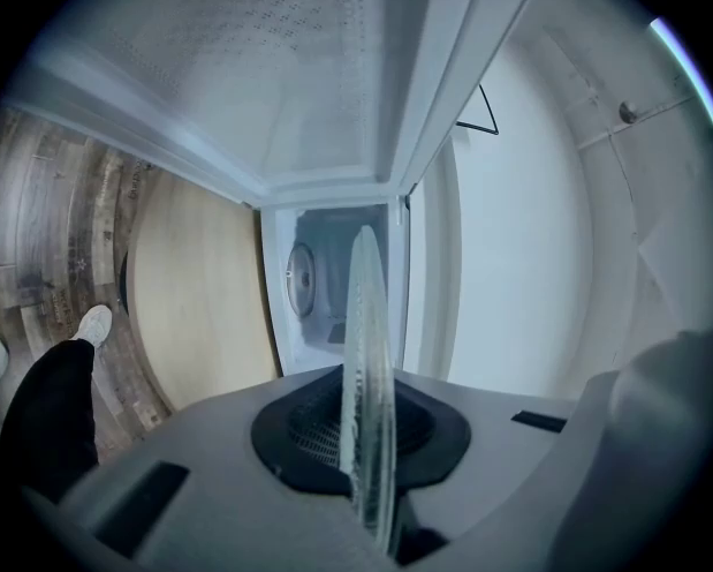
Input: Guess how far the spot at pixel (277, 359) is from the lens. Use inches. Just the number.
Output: 13.7
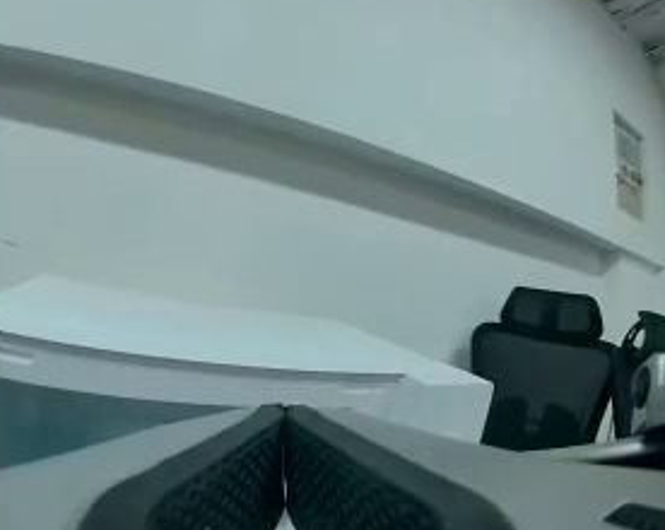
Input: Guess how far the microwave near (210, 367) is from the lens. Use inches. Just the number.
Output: 9.4
